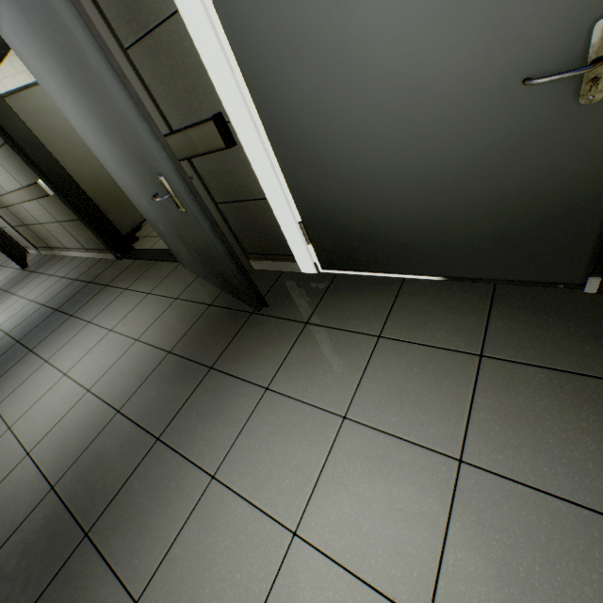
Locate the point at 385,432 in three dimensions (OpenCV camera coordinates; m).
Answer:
(0.37, 0.58, 1.33)

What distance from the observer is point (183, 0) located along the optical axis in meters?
1.36

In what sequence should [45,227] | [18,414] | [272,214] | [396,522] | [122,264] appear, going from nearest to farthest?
[396,522] < [272,214] < [18,414] < [122,264] < [45,227]

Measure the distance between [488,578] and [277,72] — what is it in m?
2.09

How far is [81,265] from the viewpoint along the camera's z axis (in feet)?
15.4

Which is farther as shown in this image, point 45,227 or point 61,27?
point 45,227

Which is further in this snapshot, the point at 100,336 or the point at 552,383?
the point at 100,336

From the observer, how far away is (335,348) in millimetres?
1763

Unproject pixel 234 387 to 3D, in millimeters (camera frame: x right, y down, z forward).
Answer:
(-409, 523, 1830)

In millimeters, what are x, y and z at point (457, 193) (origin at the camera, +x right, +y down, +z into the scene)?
(730, -505, 1412)

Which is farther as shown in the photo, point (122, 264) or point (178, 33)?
point (122, 264)

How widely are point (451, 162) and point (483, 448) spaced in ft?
3.90

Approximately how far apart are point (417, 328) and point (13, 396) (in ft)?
11.2

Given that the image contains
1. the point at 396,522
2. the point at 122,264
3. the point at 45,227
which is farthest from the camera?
the point at 45,227

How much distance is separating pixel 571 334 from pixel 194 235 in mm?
2093

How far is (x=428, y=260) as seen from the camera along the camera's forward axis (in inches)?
69.6

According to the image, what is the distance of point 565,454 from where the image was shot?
106cm

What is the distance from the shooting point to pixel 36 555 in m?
1.52

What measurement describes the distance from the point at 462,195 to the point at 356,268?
2.71 feet

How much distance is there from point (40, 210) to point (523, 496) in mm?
5961

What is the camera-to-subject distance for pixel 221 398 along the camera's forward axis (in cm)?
181

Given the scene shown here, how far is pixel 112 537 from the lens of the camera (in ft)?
4.74

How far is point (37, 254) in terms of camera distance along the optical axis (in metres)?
6.29
